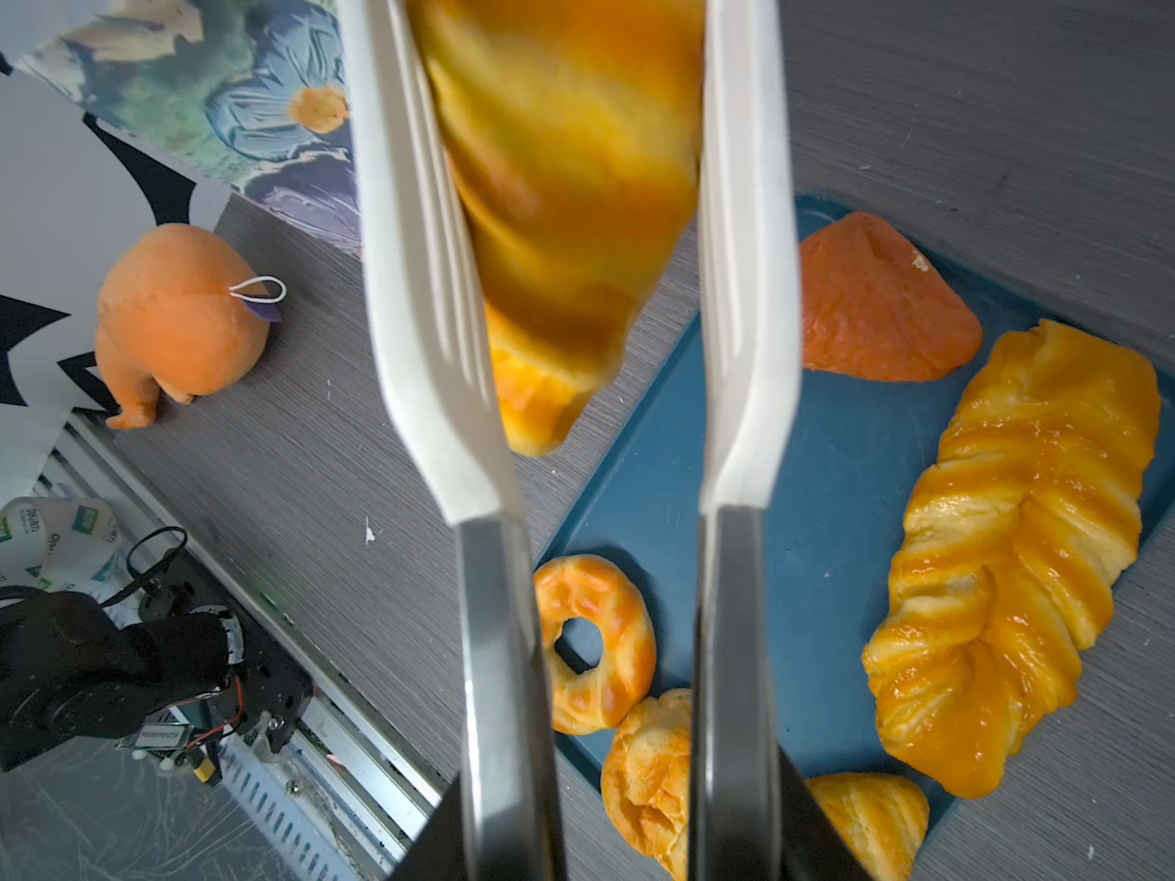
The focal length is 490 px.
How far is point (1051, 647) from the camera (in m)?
0.236
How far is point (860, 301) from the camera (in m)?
0.269
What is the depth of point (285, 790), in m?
0.393
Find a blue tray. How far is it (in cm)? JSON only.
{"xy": [868, 429], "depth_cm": 30.1}
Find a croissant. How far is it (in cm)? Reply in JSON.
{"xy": [1010, 561], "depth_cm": 25.4}
